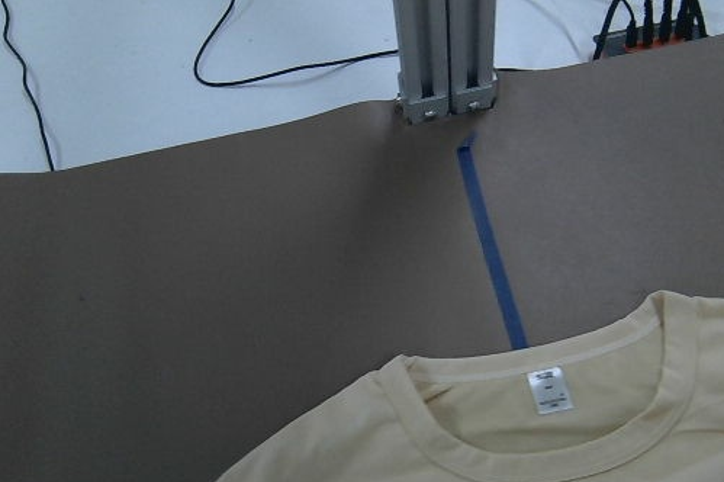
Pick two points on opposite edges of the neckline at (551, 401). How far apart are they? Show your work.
Actual span: about 17.2 cm
Edges: (411, 436), (696, 366)
Span in pixels = sqrt((696 - 411)^2 + (436 - 366)^2) = 293 px
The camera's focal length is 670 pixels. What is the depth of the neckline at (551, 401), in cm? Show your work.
Distance from the camera = focal length * actual span / span in pixels = 670 * 17.2 / 293 = 39.3 cm
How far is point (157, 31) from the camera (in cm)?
72.0
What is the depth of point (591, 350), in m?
0.404
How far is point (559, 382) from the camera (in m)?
0.397
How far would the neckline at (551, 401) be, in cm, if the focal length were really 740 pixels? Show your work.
Distance from the camera = focal length * actual span / span in pixels = 740 * 17.2 / 293 = 43.4 cm
